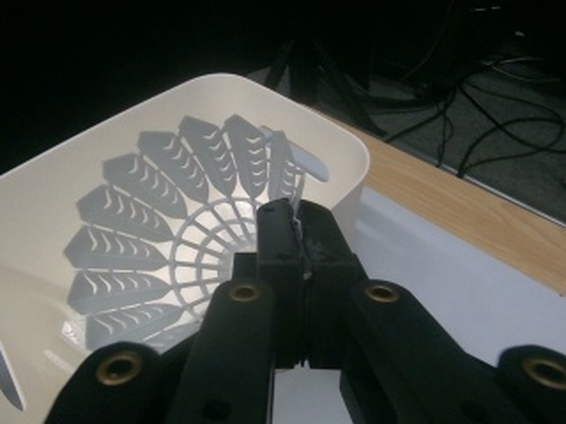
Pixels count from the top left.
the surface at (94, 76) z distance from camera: 117 centimeters
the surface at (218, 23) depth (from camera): 137 centimeters
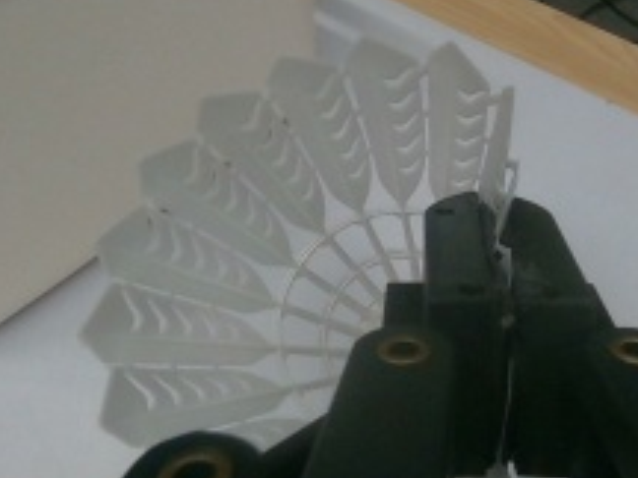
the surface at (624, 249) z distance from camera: 31 centimeters
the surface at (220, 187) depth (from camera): 17 centimeters
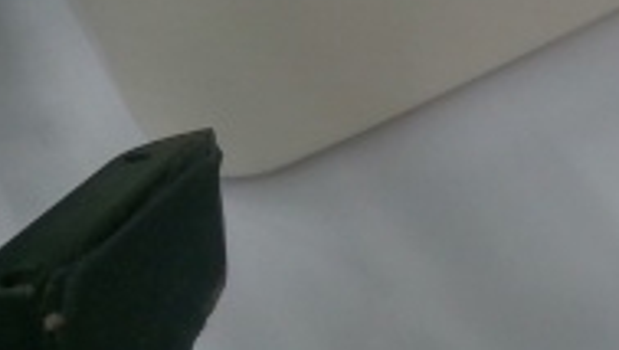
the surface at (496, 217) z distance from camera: 23 centimeters
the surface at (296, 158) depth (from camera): 23 centimeters
